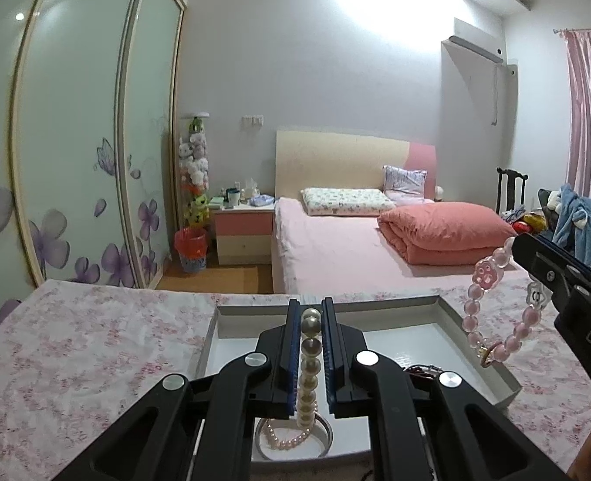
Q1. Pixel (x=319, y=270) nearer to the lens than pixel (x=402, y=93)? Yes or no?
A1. yes

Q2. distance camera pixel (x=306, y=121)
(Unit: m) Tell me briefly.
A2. Depth: 2.08 metres.

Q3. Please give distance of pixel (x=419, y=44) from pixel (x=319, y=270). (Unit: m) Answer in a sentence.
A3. They're about 2.38 metres apart.

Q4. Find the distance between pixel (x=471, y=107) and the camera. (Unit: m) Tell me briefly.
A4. Around 2.12 metres.

